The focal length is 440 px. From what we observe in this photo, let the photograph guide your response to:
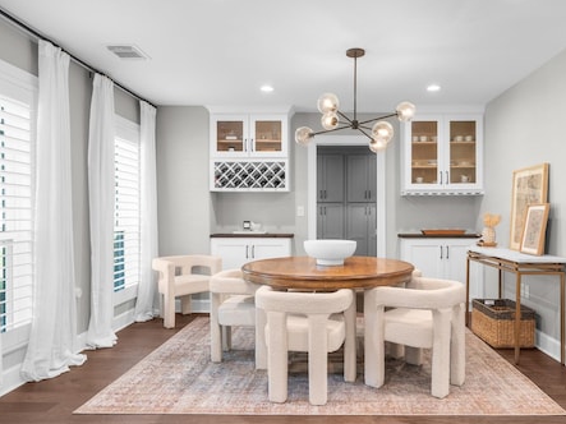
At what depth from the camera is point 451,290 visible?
2705 millimetres

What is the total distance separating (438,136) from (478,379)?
315 cm

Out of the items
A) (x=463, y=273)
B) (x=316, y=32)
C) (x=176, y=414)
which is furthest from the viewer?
(x=463, y=273)

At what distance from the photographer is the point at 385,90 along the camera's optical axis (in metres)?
4.60

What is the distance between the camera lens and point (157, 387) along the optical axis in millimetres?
3053

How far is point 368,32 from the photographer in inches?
124

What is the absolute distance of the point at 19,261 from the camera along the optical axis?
3.28m

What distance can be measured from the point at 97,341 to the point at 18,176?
5.13 feet

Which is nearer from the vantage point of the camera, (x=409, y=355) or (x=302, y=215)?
(x=409, y=355)

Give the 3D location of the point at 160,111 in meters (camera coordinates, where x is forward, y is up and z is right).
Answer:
(5.59, 1.22, -1.47)

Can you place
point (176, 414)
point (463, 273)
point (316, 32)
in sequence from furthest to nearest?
point (463, 273)
point (316, 32)
point (176, 414)

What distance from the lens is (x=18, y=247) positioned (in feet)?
10.8

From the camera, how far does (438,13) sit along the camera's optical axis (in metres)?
2.82

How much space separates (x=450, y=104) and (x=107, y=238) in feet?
13.0

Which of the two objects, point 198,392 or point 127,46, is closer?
point 198,392

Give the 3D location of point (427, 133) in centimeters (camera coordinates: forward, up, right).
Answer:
(532, 96, 177)

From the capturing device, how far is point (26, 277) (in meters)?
3.33

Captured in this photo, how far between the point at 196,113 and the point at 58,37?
214 centimetres

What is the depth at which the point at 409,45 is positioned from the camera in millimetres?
3367

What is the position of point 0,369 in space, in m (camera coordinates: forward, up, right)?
(2.88, -0.96, -1.71)

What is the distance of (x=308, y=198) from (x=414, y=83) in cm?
193

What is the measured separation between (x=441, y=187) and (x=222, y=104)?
110 inches

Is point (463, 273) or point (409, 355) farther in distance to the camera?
point (463, 273)
